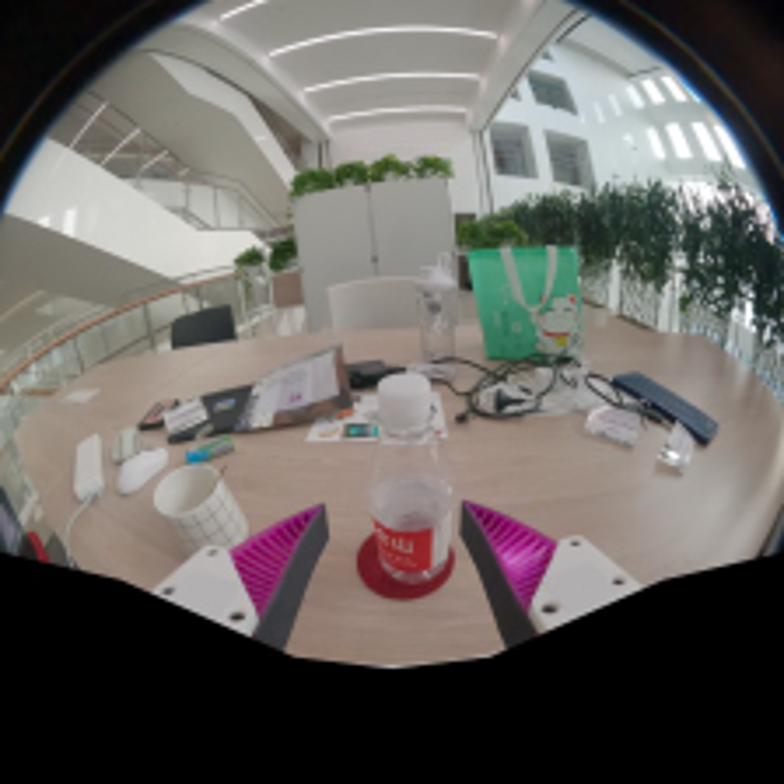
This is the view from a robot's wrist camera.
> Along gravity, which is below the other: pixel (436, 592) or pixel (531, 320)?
Pixel (436, 592).
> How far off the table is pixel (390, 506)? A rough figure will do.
106 mm.
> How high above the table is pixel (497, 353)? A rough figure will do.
19 mm.
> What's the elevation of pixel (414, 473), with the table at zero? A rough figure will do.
130 mm.
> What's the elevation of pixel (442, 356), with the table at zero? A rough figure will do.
24 mm.
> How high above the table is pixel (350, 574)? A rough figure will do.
0 mm.
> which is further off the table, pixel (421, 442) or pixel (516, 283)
Pixel (516, 283).
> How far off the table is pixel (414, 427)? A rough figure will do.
157 mm.
